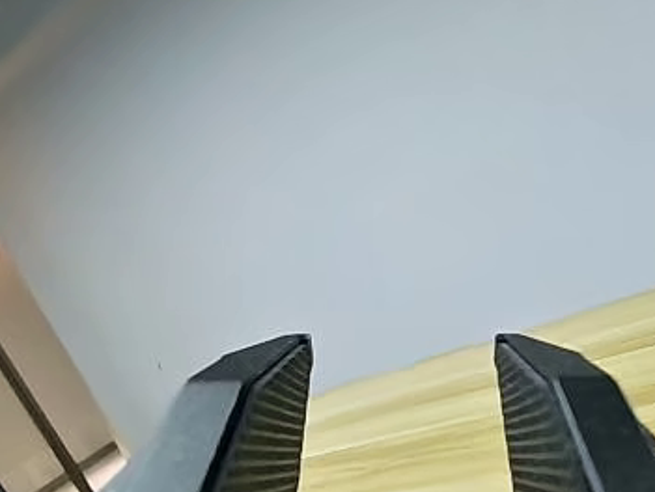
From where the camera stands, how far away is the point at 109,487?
0.217ft

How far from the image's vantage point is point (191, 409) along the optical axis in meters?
0.073

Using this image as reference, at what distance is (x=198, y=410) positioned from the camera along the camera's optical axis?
72mm

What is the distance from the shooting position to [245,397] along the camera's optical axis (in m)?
0.073

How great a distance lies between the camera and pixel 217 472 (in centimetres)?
6.5

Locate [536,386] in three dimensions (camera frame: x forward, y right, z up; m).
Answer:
(0.072, 0.028, -0.019)

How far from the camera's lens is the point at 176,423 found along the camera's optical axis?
71 millimetres

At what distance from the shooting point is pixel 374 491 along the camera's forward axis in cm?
60.2

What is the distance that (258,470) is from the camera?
72 millimetres

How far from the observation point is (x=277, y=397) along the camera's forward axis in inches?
3.16
